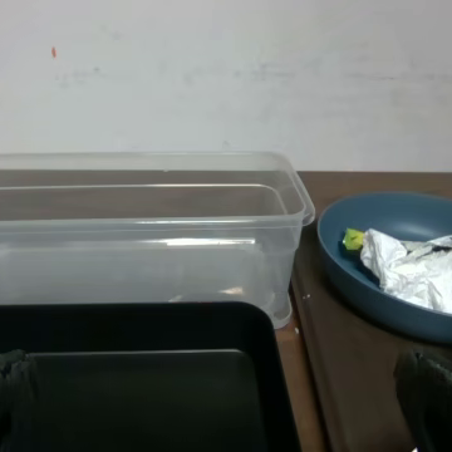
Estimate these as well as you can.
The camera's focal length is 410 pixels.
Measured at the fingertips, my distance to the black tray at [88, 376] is 9.0 inches.
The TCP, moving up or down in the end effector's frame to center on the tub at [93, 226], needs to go 2.0 inches down.
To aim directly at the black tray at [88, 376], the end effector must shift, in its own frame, down.
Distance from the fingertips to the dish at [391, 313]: 10.4 inches.
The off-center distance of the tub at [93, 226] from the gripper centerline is 3.3 inches left.
